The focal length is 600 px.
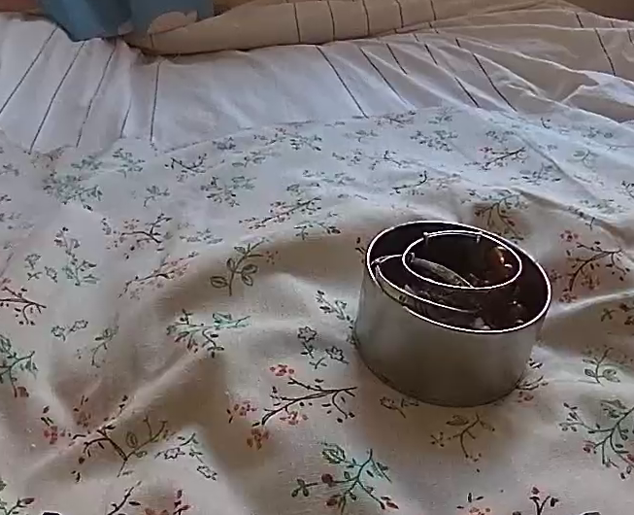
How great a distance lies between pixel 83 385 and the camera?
31.0 cm

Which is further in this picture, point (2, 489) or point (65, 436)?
point (65, 436)

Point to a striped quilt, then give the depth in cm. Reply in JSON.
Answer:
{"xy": [321, 59], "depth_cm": 82.7}

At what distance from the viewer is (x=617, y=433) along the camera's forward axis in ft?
0.824

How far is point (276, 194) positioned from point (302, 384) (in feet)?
0.736

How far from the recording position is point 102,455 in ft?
0.874

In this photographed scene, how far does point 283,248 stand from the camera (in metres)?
0.368

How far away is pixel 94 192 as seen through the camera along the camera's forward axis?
475 millimetres

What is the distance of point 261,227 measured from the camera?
0.406m

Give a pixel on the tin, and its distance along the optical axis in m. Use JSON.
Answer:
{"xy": [452, 323], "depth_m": 0.284}

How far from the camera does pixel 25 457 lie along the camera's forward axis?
27.1 centimetres

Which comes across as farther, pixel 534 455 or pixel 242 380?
pixel 242 380

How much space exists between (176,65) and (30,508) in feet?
2.400

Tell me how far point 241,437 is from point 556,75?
0.678 meters

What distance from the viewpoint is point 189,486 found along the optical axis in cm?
22.5

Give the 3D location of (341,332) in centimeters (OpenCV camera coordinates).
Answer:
(1.3, 4.1, 32.3)

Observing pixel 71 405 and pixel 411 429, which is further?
pixel 71 405

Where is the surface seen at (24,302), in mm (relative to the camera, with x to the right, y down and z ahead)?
(-179, 23, 337)

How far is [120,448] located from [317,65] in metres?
0.656
